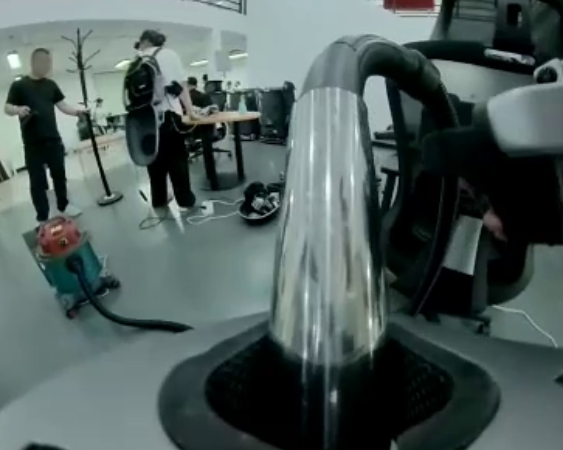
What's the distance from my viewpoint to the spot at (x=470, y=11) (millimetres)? ~254 millimetres
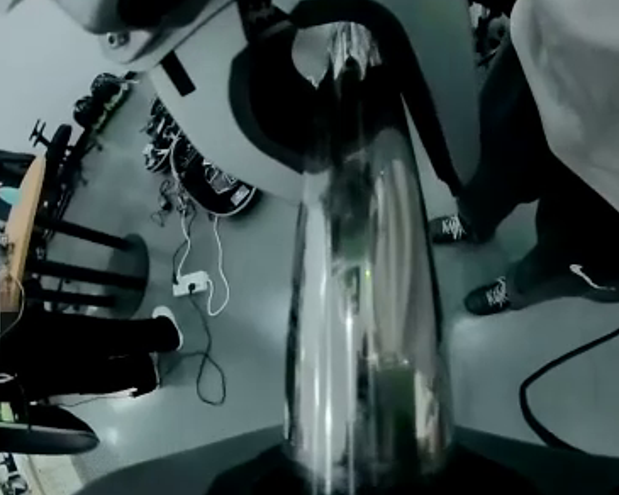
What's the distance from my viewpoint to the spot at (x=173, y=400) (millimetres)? ~1198 millimetres
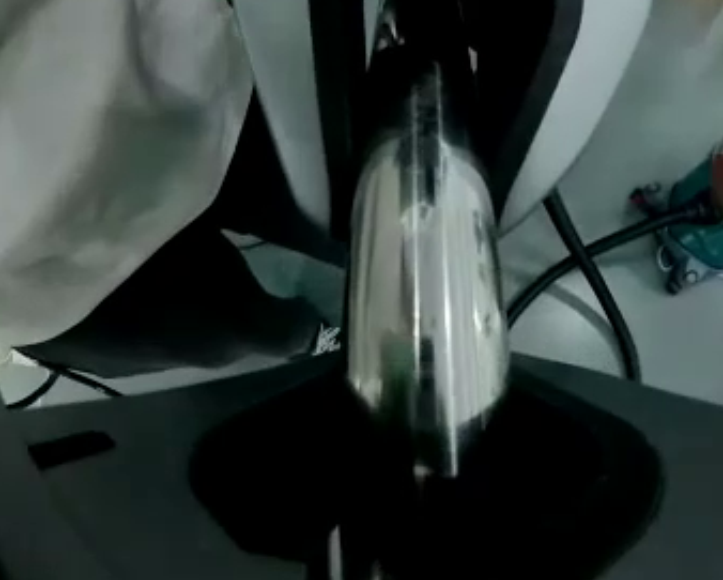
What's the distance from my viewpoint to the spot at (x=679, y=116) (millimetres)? ~806 millimetres
